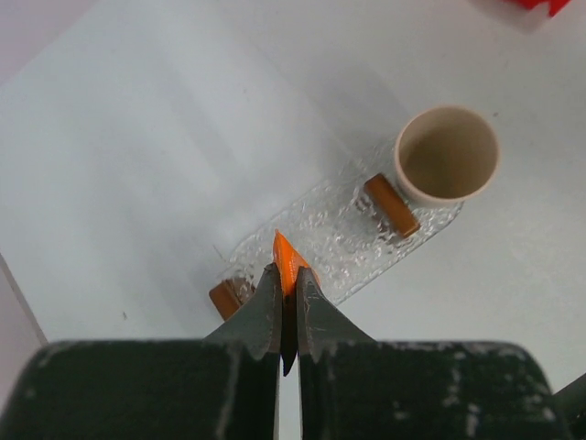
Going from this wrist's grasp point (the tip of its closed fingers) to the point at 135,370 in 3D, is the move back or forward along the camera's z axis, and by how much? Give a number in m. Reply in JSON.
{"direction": "back", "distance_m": 0.116}

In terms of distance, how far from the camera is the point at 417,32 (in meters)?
0.399

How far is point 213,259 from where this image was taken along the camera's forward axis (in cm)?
41.2

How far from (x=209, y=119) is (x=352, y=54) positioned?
0.185m

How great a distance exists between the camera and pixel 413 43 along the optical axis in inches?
15.71

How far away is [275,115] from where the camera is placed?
41.8cm

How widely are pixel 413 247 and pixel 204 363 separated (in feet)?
1.191

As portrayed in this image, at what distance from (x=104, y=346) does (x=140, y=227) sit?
0.432 metres

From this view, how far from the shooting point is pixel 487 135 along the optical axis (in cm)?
27.7

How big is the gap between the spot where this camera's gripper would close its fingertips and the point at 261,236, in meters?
0.257

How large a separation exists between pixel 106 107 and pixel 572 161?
54.0 cm

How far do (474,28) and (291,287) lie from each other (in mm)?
409

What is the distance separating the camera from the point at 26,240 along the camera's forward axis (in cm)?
45.7

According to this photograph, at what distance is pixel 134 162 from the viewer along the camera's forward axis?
442 mm

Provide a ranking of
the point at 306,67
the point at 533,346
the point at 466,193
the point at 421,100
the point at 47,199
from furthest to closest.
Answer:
1. the point at 47,199
2. the point at 306,67
3. the point at 421,100
4. the point at 533,346
5. the point at 466,193

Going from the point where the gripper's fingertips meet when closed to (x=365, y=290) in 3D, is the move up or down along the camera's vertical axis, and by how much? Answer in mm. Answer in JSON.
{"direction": "down", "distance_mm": 54}

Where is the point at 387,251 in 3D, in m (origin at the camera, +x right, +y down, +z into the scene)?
(0.096, 0.030, 0.376)

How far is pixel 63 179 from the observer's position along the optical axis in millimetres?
457

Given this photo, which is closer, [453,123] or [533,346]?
[453,123]

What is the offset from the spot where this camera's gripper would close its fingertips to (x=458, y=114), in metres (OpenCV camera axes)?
(0.131, -0.104, 0.133)

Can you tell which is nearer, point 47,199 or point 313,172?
point 313,172

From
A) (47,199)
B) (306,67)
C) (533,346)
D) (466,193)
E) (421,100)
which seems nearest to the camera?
(466,193)

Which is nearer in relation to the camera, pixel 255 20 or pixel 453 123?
pixel 453 123

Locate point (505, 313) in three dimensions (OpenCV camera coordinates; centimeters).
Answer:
(21.0, 9.0, 35.4)

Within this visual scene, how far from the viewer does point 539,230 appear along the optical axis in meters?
0.357

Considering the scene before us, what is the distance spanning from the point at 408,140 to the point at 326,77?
152 mm

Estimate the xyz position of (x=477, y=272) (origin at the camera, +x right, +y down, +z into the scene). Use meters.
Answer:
(0.185, 0.051, 0.362)
